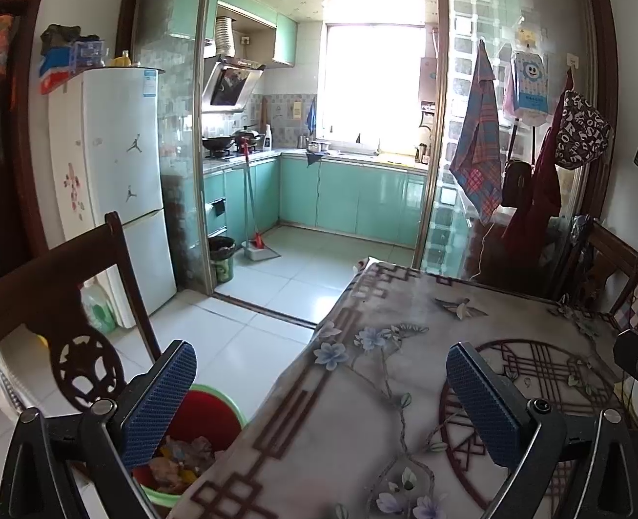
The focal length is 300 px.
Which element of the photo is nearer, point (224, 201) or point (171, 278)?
point (171, 278)

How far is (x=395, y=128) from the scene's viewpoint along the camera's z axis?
2794mm

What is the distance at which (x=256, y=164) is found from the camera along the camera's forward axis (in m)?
2.44

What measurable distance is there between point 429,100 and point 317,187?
4.541 ft

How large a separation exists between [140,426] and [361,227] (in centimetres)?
280.4

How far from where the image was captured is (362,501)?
0.26m

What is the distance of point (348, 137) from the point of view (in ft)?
9.82

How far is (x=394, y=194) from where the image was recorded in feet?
8.43

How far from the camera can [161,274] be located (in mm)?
1699

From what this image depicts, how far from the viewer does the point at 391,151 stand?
9.466 feet

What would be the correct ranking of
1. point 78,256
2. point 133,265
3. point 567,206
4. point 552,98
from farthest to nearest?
1. point 133,265
2. point 567,206
3. point 552,98
4. point 78,256

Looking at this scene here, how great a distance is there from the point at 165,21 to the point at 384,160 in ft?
7.04

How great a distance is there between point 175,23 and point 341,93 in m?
1.99

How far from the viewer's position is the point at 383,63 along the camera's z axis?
2558 mm

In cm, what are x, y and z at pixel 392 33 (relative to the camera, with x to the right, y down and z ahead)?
(76.5, -232.3, 239.1)

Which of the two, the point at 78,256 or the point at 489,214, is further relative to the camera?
the point at 489,214

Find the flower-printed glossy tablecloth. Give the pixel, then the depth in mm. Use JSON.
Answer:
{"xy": [374, 444], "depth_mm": 338}

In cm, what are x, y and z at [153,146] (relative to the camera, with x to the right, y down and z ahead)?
(-92.2, -61.9, 139.6)
